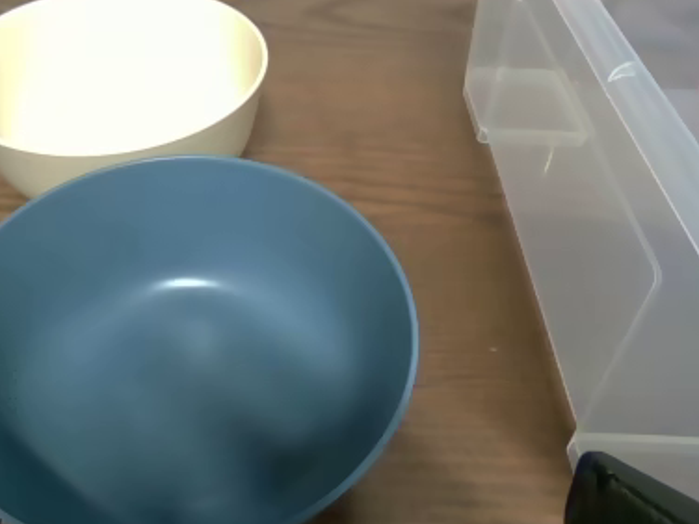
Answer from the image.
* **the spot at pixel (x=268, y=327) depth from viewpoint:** 27.4 centimeters.
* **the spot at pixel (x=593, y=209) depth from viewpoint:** 22.9 centimeters.
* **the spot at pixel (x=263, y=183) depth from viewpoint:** 25.4 centimeters.
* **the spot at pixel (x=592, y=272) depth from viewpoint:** 23.5 centimeters.
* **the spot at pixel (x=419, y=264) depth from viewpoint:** 32.1 centimeters.
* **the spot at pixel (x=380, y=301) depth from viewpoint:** 23.0 centimeters.
